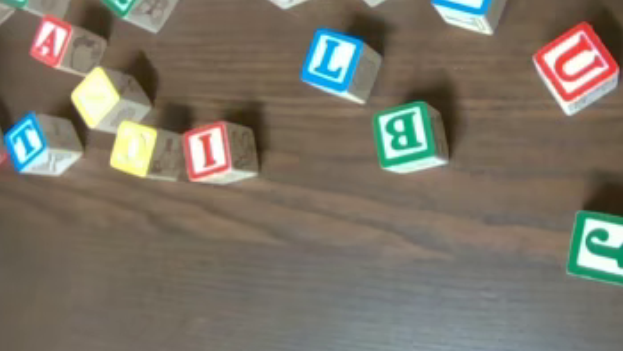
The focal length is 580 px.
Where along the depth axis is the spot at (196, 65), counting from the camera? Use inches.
15.7 in.

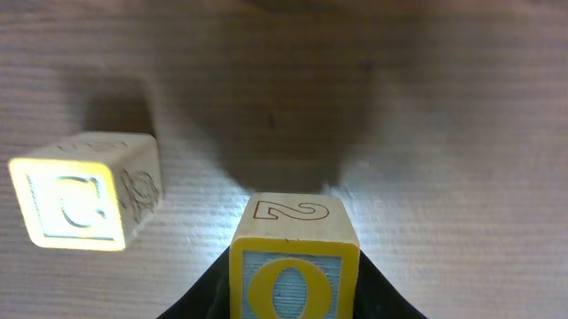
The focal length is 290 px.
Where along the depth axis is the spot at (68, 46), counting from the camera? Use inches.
3.9 in.

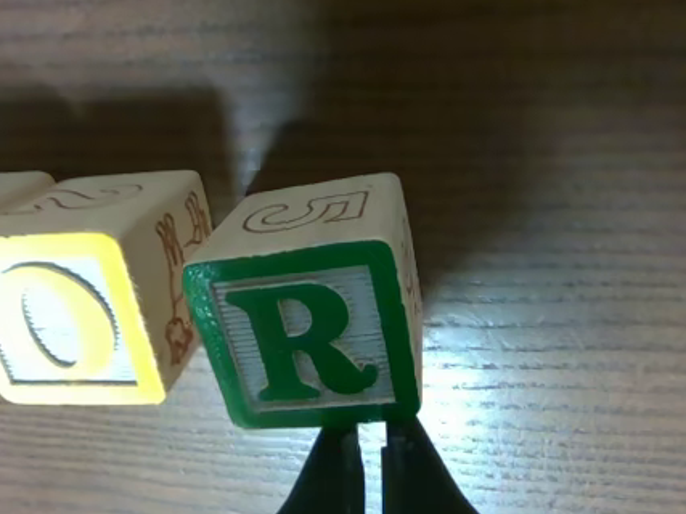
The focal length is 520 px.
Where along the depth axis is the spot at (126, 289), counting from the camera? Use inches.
2.9 in.

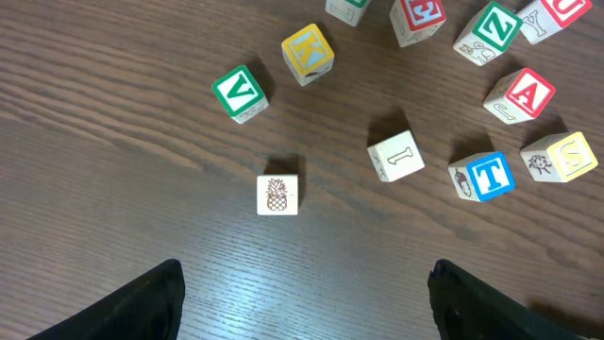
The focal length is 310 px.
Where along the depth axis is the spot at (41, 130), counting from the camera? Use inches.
10.2 in.

